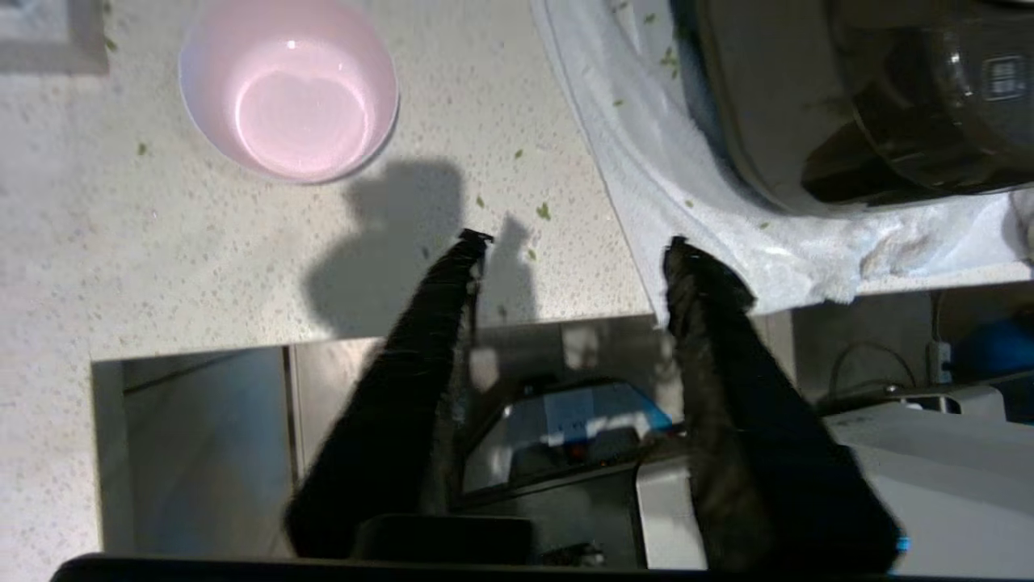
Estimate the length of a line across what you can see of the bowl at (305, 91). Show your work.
Real size: about 12.8 cm
Endpoints: (181, 91), (397, 91)
Size in the image = 397 - 181 = 216 px
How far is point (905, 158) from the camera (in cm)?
25.6
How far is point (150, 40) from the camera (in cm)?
34.4
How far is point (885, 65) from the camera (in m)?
0.244
